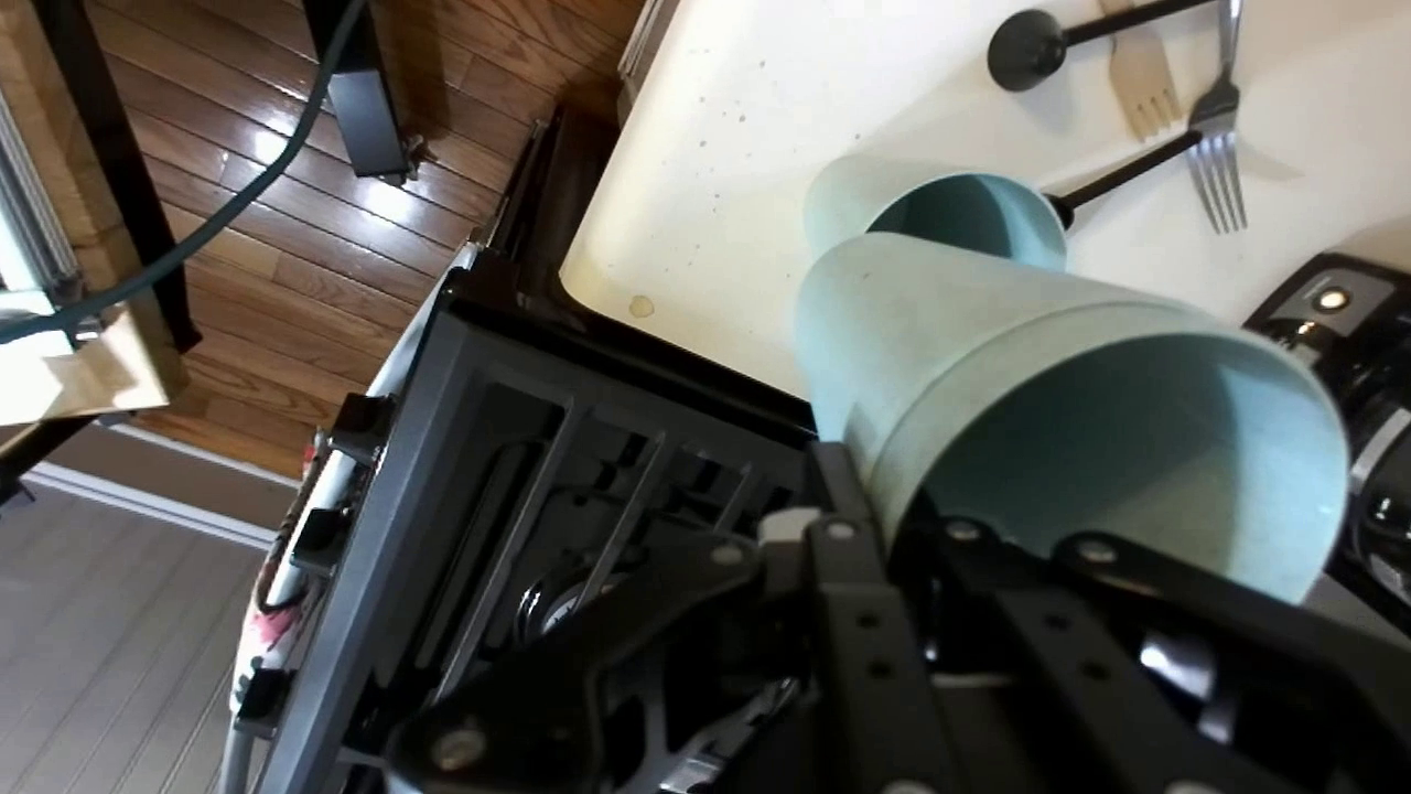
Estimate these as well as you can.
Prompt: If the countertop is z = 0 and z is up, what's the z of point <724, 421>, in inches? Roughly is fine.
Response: Approx. 1 inch.

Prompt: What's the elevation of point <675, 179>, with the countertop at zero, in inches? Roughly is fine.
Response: Approx. 0 inches.

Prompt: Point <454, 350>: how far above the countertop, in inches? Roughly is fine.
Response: Approx. 1 inch.

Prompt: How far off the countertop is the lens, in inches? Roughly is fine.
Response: Approx. 16 inches.

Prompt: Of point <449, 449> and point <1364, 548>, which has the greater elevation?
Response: Point <1364, 548>.

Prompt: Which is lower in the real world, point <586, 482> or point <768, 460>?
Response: Point <586, 482>.

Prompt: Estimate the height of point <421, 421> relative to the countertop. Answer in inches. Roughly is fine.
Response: Approx. 1 inch.

